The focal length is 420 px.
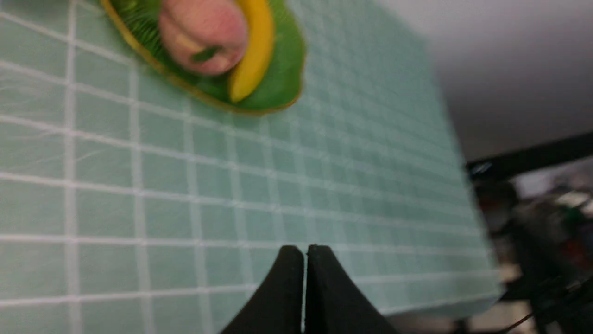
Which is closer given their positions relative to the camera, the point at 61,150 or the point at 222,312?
the point at 61,150

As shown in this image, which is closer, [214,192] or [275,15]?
[214,192]

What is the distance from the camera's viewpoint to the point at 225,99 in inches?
14.57

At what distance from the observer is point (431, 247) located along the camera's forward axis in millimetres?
588

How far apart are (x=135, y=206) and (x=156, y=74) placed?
11.2cm

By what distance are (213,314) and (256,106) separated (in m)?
0.186

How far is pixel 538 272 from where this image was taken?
45.3cm

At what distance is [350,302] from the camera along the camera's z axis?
0.085m

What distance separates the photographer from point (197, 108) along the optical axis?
0.369 m

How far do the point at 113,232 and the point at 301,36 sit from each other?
0.960ft

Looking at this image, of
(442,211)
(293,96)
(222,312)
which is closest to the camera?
(222,312)

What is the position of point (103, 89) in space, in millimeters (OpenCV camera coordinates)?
(-146, -62, 314)

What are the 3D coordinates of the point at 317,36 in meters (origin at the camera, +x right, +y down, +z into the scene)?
(0.025, -0.176, 0.544)

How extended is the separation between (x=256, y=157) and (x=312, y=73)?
159 millimetres

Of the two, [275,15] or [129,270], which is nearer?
[129,270]

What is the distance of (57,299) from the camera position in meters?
0.262

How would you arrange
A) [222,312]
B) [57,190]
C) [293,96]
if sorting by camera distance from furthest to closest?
[293,96] > [222,312] > [57,190]

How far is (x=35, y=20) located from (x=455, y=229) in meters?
0.590

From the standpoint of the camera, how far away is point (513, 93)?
3.317 feet

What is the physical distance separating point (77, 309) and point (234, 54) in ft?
0.704

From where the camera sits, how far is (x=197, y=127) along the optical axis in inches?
14.33

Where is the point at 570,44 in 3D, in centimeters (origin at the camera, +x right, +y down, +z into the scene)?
(57.0, -26.7, 87.8)

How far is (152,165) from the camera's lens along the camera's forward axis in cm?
32.5
